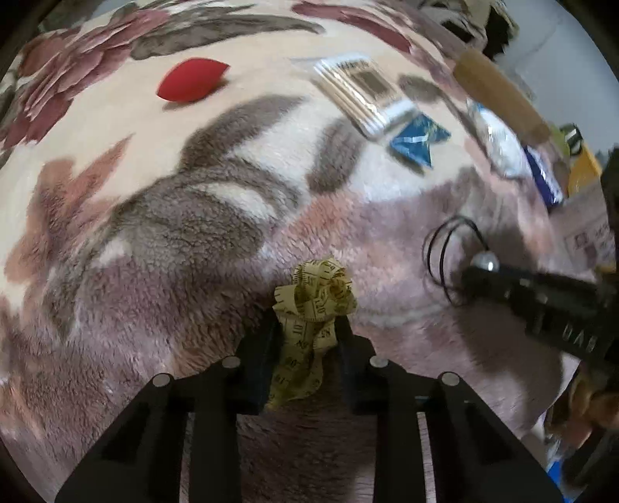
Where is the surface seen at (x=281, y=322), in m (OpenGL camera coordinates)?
(-0.012, -0.029, -0.105)

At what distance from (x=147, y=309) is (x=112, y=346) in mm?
37

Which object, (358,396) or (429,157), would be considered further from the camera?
(429,157)

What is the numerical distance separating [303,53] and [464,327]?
272 millimetres

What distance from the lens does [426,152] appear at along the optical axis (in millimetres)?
145

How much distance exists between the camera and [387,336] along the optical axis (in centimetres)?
12.7

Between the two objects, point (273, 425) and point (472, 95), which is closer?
point (273, 425)

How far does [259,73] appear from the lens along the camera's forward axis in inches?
6.07

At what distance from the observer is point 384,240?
137mm

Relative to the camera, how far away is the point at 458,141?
6.85 inches

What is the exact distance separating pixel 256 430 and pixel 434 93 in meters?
0.335

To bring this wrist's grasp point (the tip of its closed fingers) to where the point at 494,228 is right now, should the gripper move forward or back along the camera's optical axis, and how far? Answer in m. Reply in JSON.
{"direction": "forward", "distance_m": 0.026}

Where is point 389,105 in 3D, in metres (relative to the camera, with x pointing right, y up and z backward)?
(0.059, 0.112, -0.142)

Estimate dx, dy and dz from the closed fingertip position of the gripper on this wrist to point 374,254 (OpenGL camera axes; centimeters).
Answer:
(3.8, 3.7, -0.4)

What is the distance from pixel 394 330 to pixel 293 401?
0.070 m

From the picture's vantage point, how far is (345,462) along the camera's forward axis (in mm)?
90

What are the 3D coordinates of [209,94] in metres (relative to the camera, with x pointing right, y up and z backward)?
(-0.079, 0.129, -0.144)

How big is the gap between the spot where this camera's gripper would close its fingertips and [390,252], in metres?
0.062

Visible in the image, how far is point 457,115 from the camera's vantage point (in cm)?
18.9

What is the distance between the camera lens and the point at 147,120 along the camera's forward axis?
0.136 metres

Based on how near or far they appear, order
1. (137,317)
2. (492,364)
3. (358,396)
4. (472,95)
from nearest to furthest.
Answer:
(358,396) < (137,317) < (492,364) < (472,95)

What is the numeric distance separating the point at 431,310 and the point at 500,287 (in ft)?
0.160

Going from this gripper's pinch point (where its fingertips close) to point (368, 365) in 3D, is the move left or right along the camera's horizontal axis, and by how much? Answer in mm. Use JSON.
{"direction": "right", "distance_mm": 21}

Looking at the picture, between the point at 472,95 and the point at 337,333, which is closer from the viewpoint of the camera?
the point at 337,333

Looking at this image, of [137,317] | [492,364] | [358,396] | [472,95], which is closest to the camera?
[358,396]

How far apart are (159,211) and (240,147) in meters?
0.057

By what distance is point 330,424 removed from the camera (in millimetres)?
103
